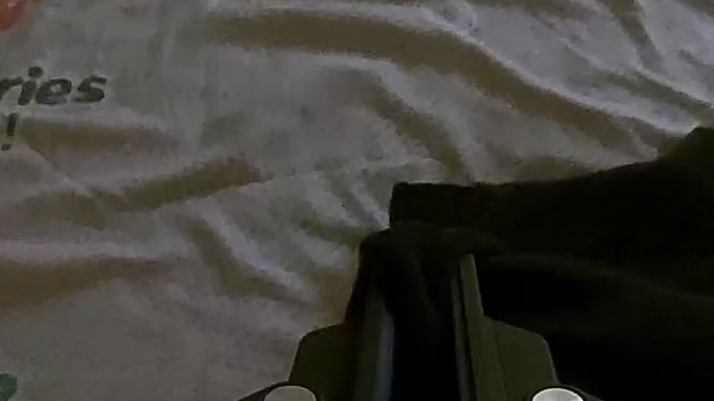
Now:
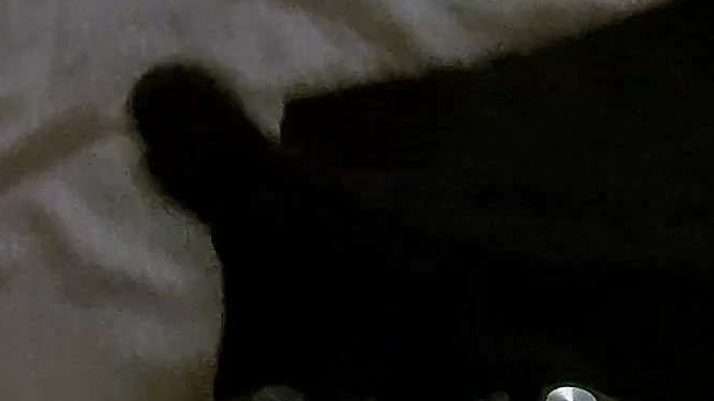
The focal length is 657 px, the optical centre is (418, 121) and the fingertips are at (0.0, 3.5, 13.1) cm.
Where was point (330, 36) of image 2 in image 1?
[410, 148]
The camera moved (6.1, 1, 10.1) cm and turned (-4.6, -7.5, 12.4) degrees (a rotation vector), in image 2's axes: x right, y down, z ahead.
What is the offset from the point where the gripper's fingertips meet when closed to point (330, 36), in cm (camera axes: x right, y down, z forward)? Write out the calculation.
Match in image 1: (410, 148)
Lens distortion: small
With the camera's turn undone = (410, 148) rotated by (4.6, 7.5, -12.4) degrees = (496, 87)
Disparity in x = 496 - 330 = 166 px
Pixels from centre = 496 - 418 = 78 px
Depth = (focal length * move right - pixels from centre * move ahead) / disparity = (657 * 6.1 - 78 * 10.1) / 166 = (4007.7 - 787.8) / 166 = 3219.9 / 166 = 19.4 cm
Right of the camera = (x - centre x) * depth / focal length = (330 - 418) * 19.4 / 657 = -2.6 cm
Down from the camera = (y - centre y) * depth / focal length = (36 - 121) * 19.4 / 657 = -2.5 cm
Offset = (right, down, depth) - fingertips = (-2.6, -2.5, 19.4) - (0.0, 3.5, 13.1) = (-2.6, -6.0, 6.3) cm
Is that point where the fingertips would close? no
